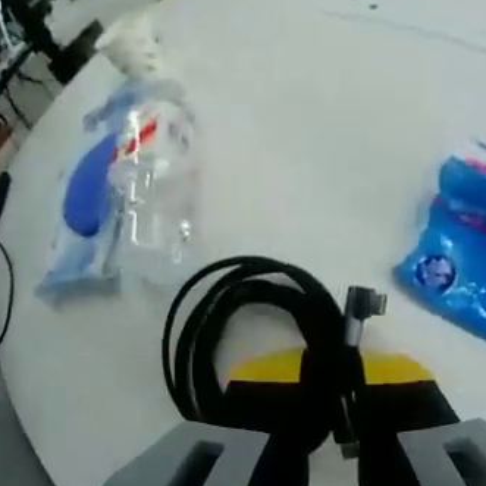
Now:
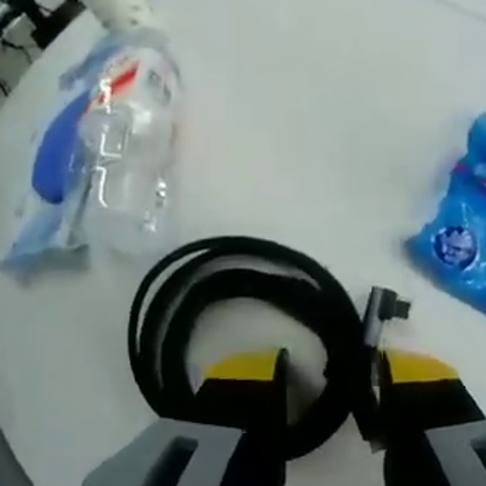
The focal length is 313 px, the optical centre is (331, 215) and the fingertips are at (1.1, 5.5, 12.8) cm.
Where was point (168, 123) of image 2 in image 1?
[187, 169]
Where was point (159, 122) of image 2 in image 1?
[179, 168]
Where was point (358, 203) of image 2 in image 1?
[352, 235]
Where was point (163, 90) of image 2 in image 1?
[182, 140]
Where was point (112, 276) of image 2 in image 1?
[143, 303]
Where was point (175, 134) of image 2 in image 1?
[194, 178]
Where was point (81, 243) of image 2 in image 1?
[114, 273]
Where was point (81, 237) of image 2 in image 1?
[114, 268]
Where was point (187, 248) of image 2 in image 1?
[210, 267]
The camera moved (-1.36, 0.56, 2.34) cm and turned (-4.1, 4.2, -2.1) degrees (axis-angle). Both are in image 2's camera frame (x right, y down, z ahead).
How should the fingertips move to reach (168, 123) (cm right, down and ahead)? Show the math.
Same point in image 1: (187, 169)
Lens distortion: too large to triangulate
Depth ~ 15.6 cm
Right of the camera ~ -9.3 cm
Down from the camera ~ -5.2 cm
Offset = (right, down, depth) - fingertips = (-9.3, -5.2, 15.6) - (1.1, 5.5, 12.8) = (-10.4, -10.7, 2.8) cm
Between the fingers? no
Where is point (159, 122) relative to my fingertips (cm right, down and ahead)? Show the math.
Same point in image 1: (179, 168)
Lens distortion: too large to triangulate
Depth ~ 14.4 cm
Right of the camera ~ -9.3 cm
Down from the camera ~ -5.0 cm
Offset = (right, down, depth) - fingertips = (-9.3, -5.0, 14.4) - (1.1, 5.5, 12.8) = (-10.4, -10.5, 1.6) cm
Between the fingers? no
